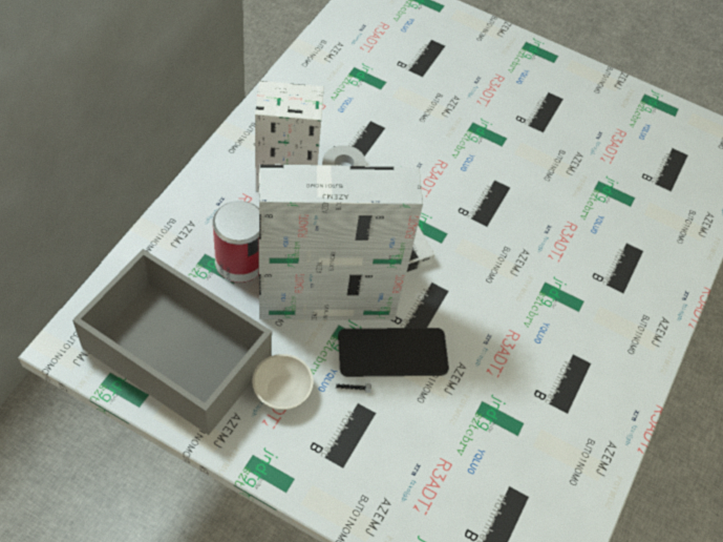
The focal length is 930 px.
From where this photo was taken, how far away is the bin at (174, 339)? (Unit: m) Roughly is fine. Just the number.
1.3
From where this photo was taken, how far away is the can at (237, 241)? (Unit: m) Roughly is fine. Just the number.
1.3
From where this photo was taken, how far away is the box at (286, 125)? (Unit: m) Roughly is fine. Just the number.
1.3
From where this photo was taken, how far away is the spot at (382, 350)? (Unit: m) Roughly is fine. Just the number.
1.3
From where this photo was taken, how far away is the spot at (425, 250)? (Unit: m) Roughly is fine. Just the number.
1.4
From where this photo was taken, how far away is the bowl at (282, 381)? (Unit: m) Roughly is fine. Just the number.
1.3
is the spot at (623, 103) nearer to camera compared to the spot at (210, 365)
no
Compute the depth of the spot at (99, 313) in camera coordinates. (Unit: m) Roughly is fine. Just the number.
1.3
